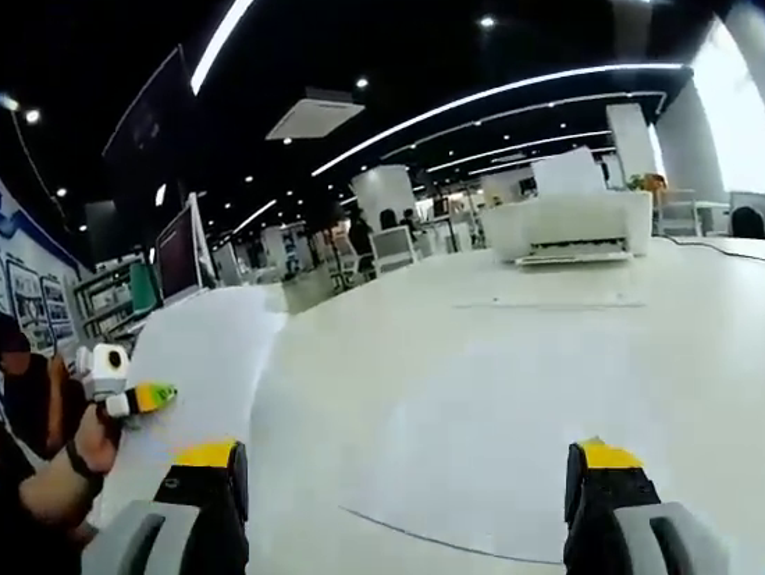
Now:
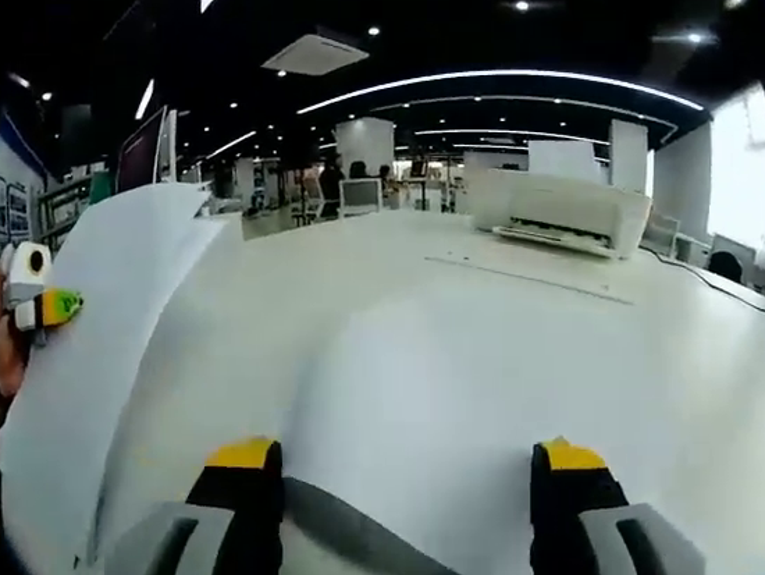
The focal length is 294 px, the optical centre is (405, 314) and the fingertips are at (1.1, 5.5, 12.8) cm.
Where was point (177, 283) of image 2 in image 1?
[259, 369]
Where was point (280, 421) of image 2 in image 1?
[363, 484]
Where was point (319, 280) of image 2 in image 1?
[371, 347]
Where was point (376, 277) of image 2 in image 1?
[419, 336]
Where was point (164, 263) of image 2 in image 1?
[245, 355]
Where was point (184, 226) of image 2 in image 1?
[253, 324]
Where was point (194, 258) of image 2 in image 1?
[267, 347]
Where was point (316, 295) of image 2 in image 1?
[372, 361]
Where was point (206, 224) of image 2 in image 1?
[271, 317]
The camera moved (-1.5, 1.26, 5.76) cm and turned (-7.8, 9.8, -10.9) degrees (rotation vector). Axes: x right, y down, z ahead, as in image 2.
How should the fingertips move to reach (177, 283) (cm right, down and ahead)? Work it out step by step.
In image 1: (259, 369)
Lens distortion: too large to triangulate
Depth ≈ 16.0 cm
Right of the camera ≈ -16.1 cm
Down from the camera ≈ -2.2 cm
From the fingertips = (right, down, depth) - fingertips = (-16.1, -2.2, 16.0) - (1.1, 5.5, 12.8) = (-17.2, -7.7, 3.2) cm
Between the fingers? no
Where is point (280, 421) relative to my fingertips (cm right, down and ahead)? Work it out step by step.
In image 1: (363, 484)
Lens distortion: too large to triangulate
Depth ≈ 13.6 cm
Right of the camera ≈ -6.5 cm
Down from the camera ≈ 5.6 cm
From the fingertips = (right, down, depth) - fingertips = (-6.5, 5.6, 13.6) - (1.1, 5.5, 12.8) = (-7.6, 0.1, 0.8) cm
Between the fingers? no
